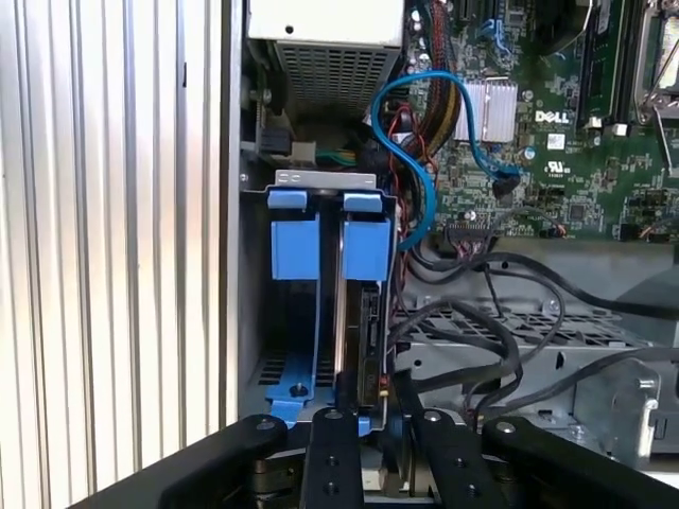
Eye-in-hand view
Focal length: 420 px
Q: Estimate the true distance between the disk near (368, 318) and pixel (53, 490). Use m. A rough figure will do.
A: 0.34 m
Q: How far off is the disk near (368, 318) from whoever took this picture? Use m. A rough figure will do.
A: Around 0.20 m.
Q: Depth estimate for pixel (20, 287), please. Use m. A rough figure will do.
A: Pixel (20, 287) sits about 0.33 m away.
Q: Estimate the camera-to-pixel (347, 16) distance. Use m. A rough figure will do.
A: 0.17 m or so.
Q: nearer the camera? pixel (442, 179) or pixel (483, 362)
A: Pixel (483, 362), by the look of it.
